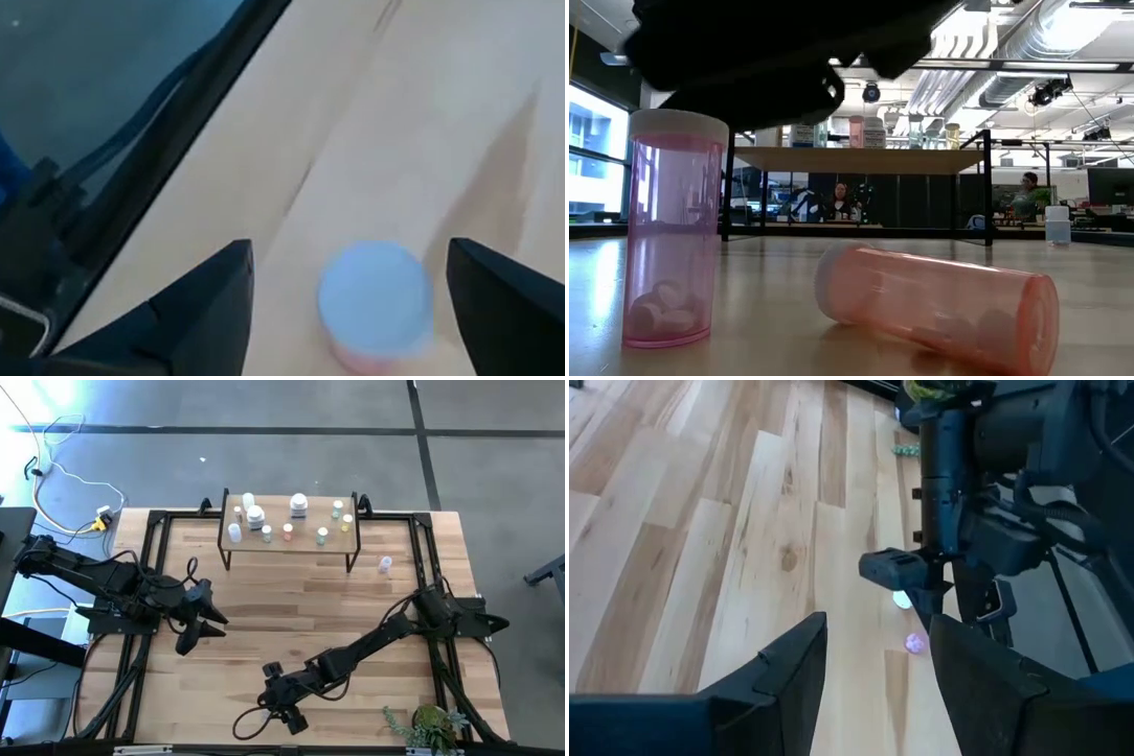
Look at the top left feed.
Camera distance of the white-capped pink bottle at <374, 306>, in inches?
4 inches or so.

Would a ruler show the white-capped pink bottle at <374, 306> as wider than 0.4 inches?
yes

